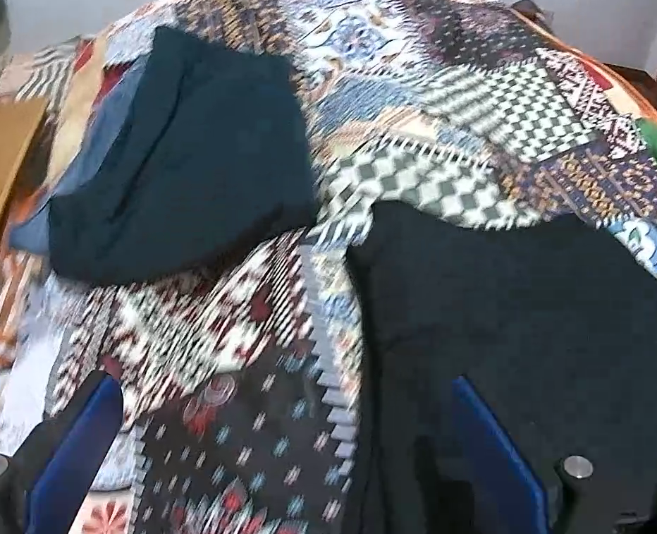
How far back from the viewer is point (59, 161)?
0.45m

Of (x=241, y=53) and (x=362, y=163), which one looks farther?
(x=241, y=53)

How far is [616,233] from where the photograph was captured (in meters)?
0.38

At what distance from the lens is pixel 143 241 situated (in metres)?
0.35

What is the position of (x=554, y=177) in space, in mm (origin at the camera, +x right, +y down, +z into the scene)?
(270, -103, 456)

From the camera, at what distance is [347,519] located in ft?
0.51

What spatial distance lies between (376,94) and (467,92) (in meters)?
0.15

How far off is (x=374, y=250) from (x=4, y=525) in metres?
0.22

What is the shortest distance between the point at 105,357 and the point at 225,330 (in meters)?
0.11

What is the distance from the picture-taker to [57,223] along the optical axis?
0.34m

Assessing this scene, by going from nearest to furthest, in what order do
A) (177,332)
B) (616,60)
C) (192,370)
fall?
(192,370)
(177,332)
(616,60)

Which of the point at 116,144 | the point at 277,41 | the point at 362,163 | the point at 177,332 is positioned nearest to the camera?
the point at 177,332

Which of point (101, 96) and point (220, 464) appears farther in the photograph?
point (101, 96)

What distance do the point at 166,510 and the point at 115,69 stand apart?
0.56 m

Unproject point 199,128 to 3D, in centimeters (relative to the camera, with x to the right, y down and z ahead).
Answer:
(-13.4, -14.6, 42.7)

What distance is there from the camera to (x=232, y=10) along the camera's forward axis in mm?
590

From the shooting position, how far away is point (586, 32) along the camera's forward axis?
5.242ft

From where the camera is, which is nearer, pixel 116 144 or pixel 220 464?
pixel 220 464

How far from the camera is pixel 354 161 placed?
35.7cm

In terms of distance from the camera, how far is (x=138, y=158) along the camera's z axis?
0.39 meters

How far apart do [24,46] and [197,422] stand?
1.66 m

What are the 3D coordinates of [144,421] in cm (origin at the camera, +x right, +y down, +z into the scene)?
(-12.2, 10.6, 26.1)

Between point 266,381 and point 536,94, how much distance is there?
1.781 ft
